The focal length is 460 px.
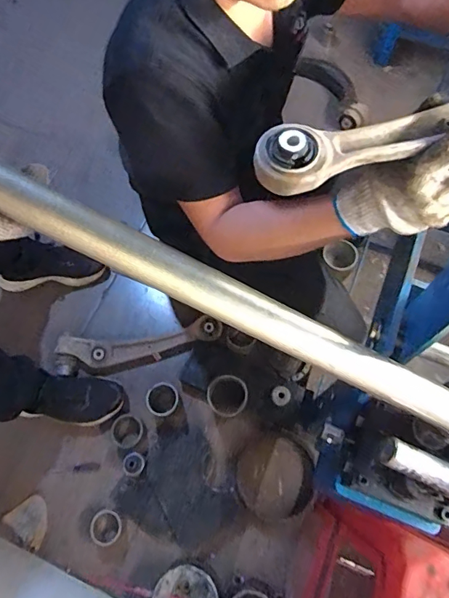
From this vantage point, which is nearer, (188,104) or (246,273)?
(188,104)

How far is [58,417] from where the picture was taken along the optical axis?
3.335ft

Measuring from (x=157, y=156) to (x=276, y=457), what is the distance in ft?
2.318

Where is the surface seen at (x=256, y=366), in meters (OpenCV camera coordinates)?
(0.072, 0.151, 1.058)

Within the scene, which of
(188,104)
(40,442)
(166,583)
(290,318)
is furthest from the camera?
(40,442)

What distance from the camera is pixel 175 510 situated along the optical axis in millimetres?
965

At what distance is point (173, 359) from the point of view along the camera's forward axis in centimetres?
107.4

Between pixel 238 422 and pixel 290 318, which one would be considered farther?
pixel 238 422

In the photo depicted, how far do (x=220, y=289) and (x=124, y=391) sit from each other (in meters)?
0.769

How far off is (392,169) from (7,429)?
0.975 metres

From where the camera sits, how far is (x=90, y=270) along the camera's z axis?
1.152 metres

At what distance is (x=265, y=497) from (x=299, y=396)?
21.5cm

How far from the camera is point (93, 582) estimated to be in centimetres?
93.2

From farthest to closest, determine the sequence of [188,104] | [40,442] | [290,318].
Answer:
[40,442] > [188,104] > [290,318]

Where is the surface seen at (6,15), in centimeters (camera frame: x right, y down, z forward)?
(-72.9, -94.7, 146.4)

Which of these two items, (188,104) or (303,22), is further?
(303,22)

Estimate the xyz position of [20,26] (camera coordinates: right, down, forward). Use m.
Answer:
(-0.705, -0.941, 1.514)

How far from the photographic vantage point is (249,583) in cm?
91.8

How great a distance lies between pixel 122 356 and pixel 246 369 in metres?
0.286

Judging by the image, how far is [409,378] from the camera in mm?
369

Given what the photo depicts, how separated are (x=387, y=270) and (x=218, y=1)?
0.777 meters

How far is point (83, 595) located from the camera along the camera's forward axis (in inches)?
34.68

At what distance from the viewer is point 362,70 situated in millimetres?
1425
